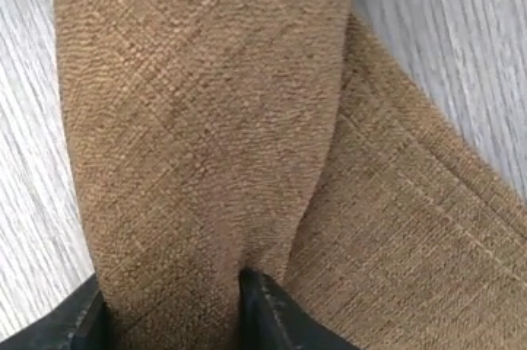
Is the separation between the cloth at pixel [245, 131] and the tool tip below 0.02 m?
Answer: Nope.
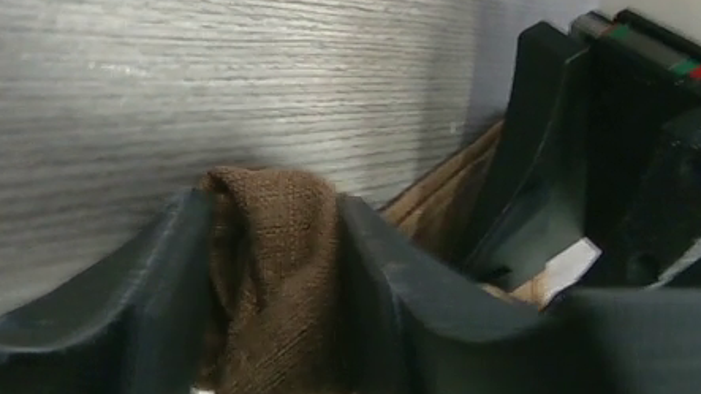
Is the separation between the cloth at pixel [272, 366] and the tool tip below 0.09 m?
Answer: Yep.
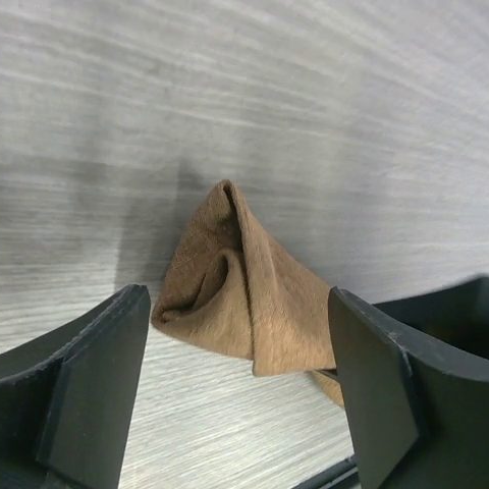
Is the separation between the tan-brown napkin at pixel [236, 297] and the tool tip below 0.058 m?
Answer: Yep.
